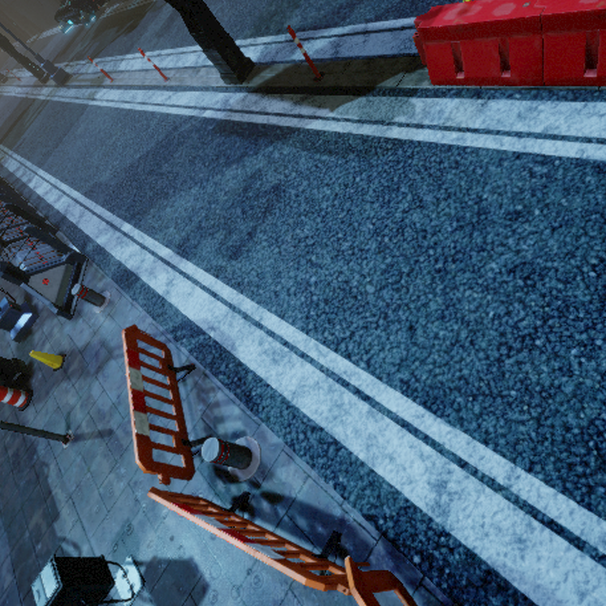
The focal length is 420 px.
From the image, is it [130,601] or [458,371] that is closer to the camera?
[458,371]

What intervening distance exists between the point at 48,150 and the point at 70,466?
12667 mm

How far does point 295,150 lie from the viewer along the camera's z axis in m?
6.62

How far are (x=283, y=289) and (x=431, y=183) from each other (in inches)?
85.8

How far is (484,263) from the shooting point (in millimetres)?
4181

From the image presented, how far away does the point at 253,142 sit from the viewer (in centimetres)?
737

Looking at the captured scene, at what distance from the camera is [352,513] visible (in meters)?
3.83

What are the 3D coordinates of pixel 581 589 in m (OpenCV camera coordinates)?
(1.78, 1.84, 2.89)

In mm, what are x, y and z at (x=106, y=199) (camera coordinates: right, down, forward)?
(-4660, -2461, 9742)

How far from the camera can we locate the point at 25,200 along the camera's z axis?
1272 cm

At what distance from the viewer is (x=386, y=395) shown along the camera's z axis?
4.12m

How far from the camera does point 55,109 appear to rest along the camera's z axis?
16635mm

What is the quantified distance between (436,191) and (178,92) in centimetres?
831

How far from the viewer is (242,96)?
8436 mm

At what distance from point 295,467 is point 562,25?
4990mm

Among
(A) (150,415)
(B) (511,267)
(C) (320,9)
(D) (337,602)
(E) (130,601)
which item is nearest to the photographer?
(D) (337,602)

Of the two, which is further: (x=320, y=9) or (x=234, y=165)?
(x=320, y=9)

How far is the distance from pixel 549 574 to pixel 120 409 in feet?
17.5

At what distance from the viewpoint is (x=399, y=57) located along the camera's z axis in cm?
621

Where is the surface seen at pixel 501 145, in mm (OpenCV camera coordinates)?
(2149, -1724, 4655)

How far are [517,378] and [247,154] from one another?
5.64m

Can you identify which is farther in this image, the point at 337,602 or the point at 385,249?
the point at 385,249

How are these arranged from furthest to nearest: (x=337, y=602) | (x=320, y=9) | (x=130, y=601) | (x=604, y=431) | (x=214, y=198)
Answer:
(x=320, y=9)
(x=214, y=198)
(x=130, y=601)
(x=337, y=602)
(x=604, y=431)
